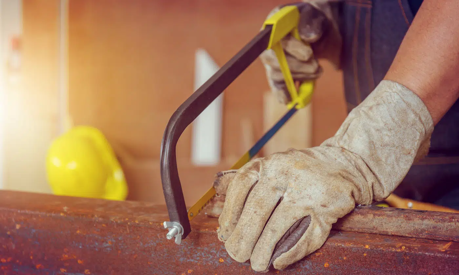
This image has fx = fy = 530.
Between the white object in background located at x=207, y=117 and the glove cuff located at x=386, y=135, the greater distance from the camera belongs to the white object in background.
distance from the yellow hard hat located at x=85, y=165 to the point at x=66, y=31 is roughly 0.44 m
Looking through the camera, the work glove located at x=322, y=179 is about 0.50 m away.
Seen from the camera, the blurred wooden plank located at x=289, y=129 lies at a depth of 1.38 m.
The yellow hard hat is at a depth of 1.29 m.
The 3D distance between the blurred wooden plank located at x=289, y=129 and the white object in background located at x=207, y=117 comes to 0.24 m.
Relative to the camera, the point at x=412, y=55 sits at a depth of 0.53 m.
